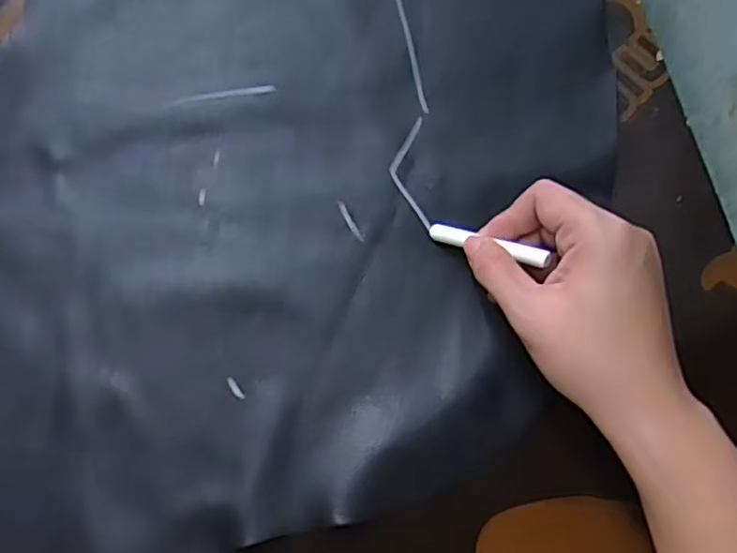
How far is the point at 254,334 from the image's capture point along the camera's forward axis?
36.7cm

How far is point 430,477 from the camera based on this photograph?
0.348 m

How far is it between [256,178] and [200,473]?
16.9cm

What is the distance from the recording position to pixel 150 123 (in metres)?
0.393

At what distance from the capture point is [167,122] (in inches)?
15.47

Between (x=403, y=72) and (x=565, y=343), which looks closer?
(x=565, y=343)

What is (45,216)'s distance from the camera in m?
0.380

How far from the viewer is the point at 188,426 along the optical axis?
353 mm

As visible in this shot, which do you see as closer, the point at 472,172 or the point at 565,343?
the point at 565,343

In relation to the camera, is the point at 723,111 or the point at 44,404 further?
the point at 723,111

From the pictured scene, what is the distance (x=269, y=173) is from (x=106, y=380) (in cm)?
14.8

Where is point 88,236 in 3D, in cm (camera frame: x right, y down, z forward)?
(-16.2, -2.3, 37.8)

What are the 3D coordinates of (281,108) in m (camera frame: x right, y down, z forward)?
(-0.052, -0.102, 0.394)

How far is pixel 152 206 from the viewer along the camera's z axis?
38.1 cm

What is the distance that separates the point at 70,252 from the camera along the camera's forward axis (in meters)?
0.376

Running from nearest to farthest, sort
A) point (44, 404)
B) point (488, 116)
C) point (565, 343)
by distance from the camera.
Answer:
point (565, 343), point (44, 404), point (488, 116)

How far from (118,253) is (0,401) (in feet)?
0.332

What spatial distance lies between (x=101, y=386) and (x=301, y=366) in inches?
4.28

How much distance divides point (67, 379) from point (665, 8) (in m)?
0.441

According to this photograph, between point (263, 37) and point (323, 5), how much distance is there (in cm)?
4.4

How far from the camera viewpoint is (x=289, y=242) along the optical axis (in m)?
0.379

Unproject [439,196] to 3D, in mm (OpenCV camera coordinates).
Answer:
(41, -47, 379)

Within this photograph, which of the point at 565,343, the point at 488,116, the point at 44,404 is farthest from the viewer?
the point at 488,116
